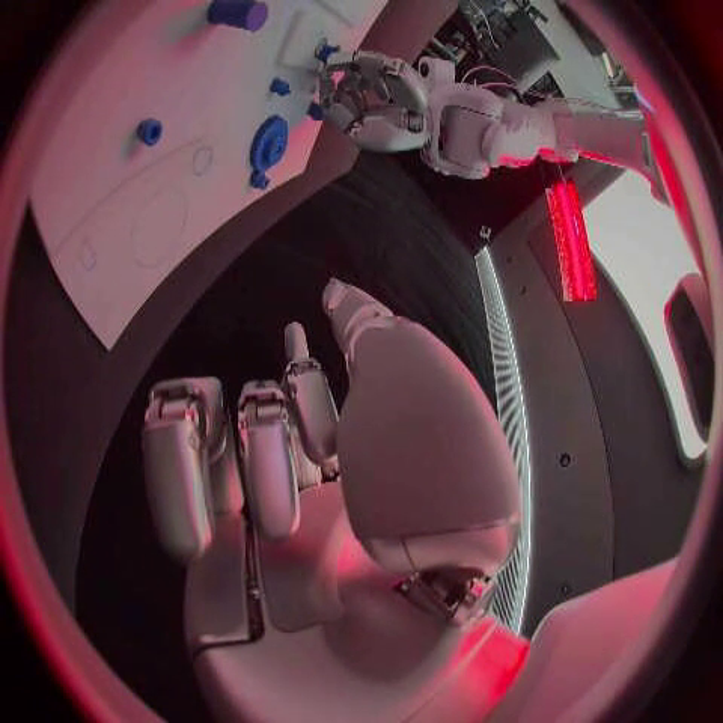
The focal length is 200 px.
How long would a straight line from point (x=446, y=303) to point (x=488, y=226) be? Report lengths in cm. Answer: That's roughly 187.2 centimeters.
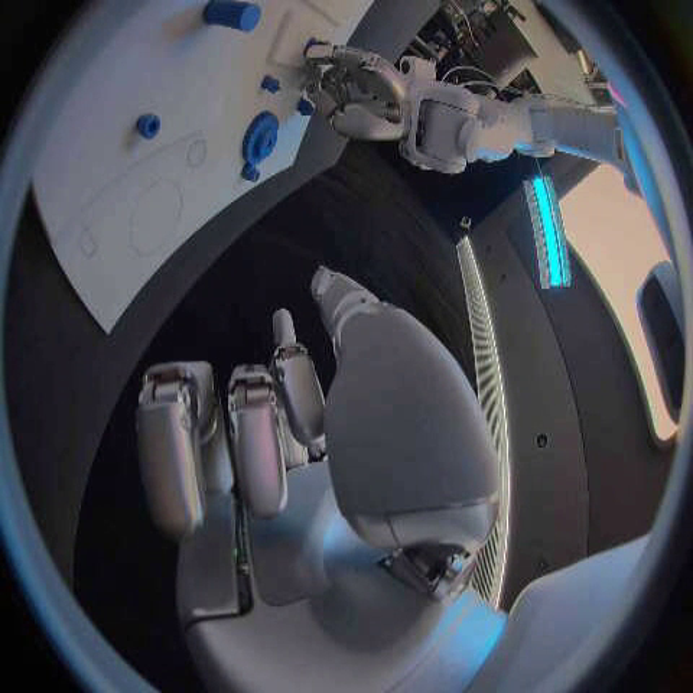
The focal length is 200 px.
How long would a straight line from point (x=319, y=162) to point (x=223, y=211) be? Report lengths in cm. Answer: That's roughly 39.2 centimeters.
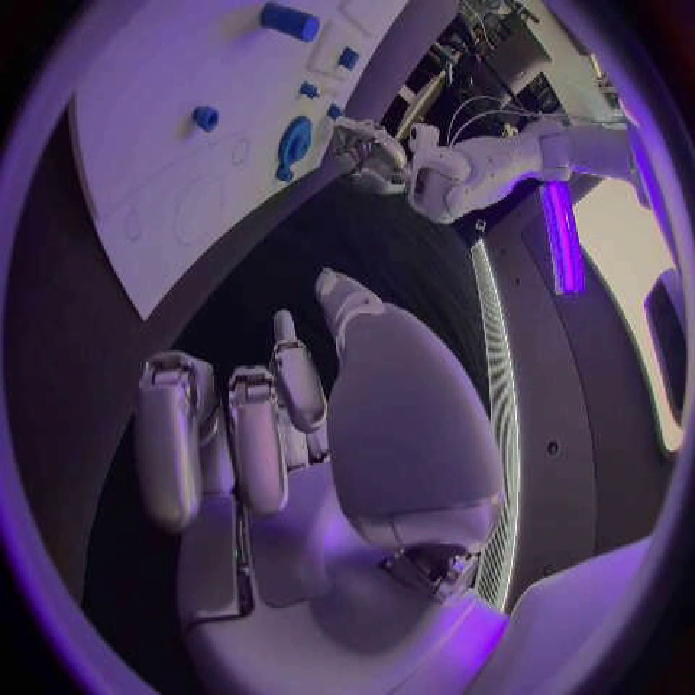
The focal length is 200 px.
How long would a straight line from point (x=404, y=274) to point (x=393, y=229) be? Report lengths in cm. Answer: That's roughly 34.3 centimeters.
